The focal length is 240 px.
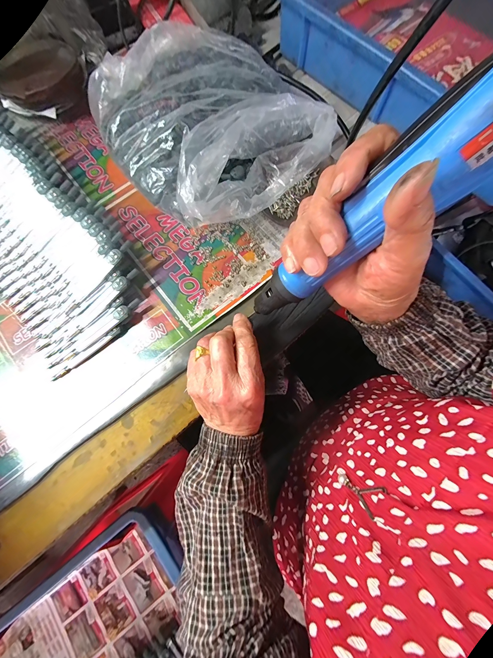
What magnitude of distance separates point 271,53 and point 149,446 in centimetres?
60.4

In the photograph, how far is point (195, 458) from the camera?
249 millimetres

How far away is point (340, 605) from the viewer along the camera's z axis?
0.18 m

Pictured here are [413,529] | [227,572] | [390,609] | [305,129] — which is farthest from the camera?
[305,129]

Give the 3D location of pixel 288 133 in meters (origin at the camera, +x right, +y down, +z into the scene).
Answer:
(0.055, -0.256, 0.322)

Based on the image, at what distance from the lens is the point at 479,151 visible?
103 mm

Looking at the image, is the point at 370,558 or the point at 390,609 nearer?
the point at 390,609

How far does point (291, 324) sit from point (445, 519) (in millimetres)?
198

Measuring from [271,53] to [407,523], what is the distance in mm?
636

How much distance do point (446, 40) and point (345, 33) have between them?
262 millimetres

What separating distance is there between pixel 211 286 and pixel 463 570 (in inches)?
12.21

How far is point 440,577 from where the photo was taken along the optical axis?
157mm

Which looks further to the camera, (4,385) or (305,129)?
(305,129)

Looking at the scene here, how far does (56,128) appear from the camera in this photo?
37.1 cm

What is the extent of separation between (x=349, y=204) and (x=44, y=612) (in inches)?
24.90

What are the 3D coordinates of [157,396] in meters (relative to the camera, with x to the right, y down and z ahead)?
(-0.100, 0.076, 0.276)

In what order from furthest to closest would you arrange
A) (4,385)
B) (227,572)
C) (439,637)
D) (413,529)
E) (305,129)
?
(305,129) → (4,385) → (227,572) → (413,529) → (439,637)

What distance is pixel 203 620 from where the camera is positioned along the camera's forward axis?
0.21 m

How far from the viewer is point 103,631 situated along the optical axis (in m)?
0.35

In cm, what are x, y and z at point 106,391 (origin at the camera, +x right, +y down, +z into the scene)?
(-15.7, 7.0, 27.4)

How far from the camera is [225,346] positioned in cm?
20.9

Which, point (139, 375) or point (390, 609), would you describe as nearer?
point (390, 609)

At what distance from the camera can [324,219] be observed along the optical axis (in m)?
0.14
